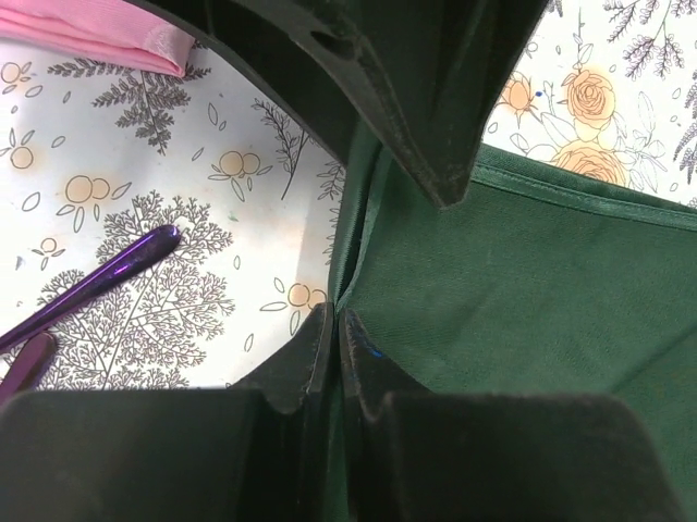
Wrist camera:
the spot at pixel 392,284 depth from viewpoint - 0.17 m
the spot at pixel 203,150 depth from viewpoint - 0.17 m
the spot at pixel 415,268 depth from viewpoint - 0.18 m
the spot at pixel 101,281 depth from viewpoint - 0.16 m
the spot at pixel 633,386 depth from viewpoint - 0.20 m
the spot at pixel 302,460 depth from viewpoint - 0.05 m
